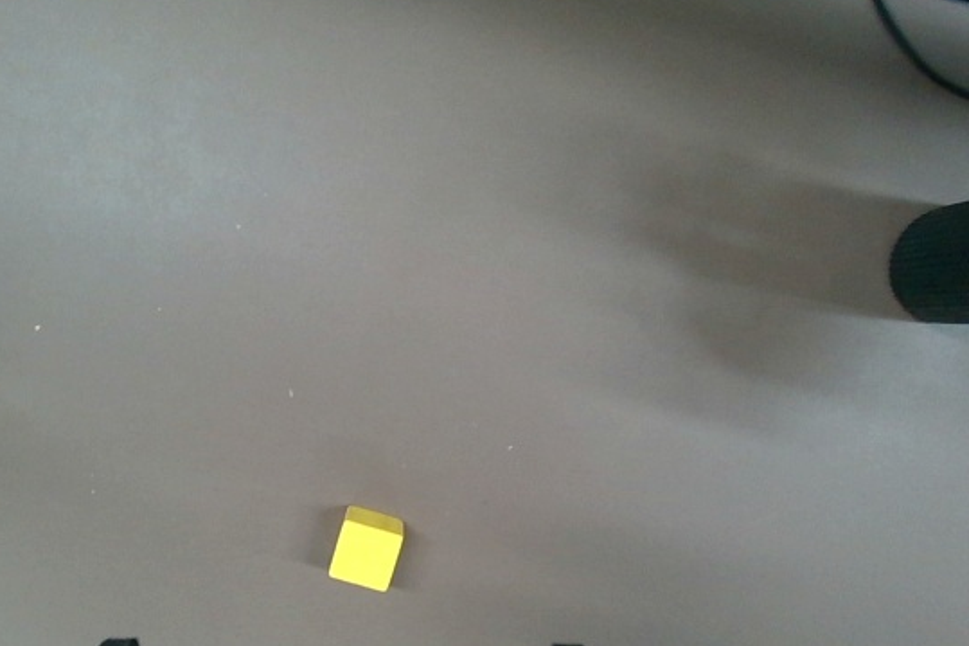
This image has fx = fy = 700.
width of the block at <367, 549> (inches)? Tell me briefly.
=> The physical width of the block at <367, 549> comes out to 1.9 inches.
Find the depth of the block at <367, 549>. Give it in inches. Tell me briefly.
=> From the viewpoint of this photo, the block at <367, 549> is 22.1 inches away.
